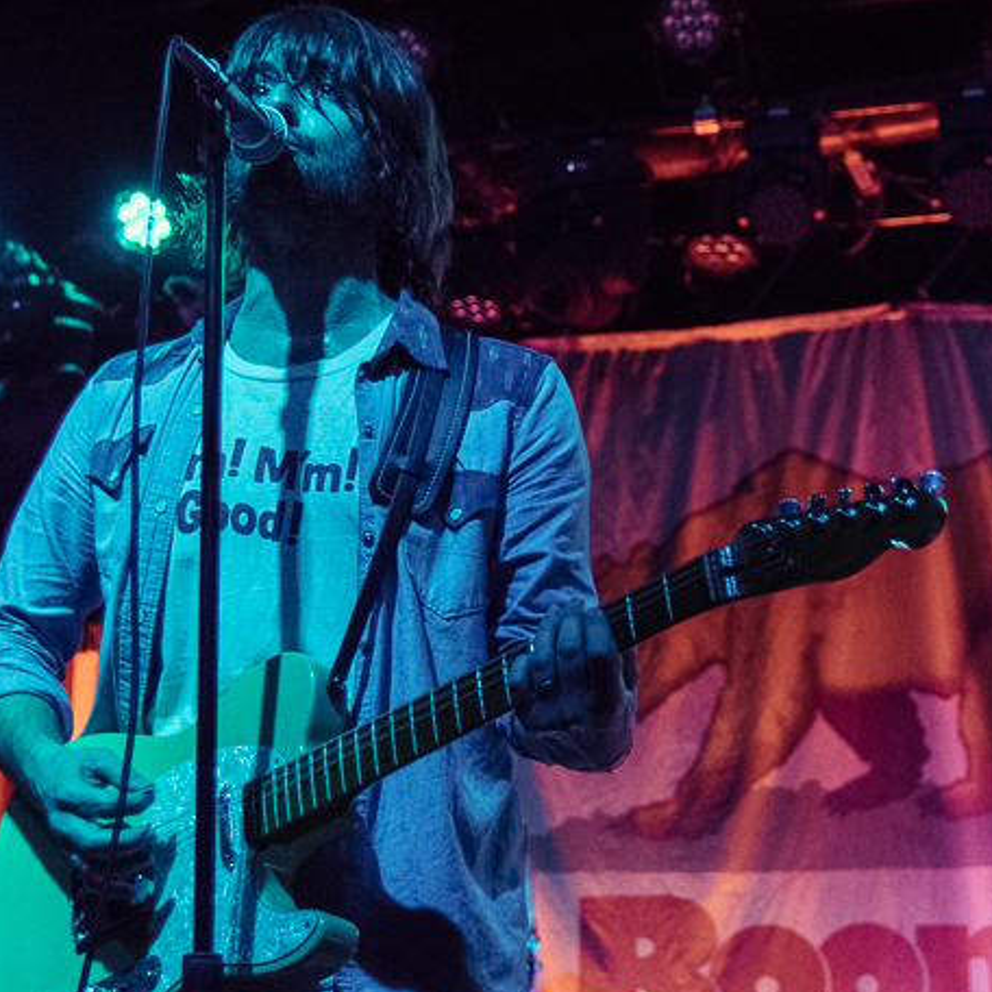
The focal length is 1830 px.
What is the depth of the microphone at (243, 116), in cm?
202.3
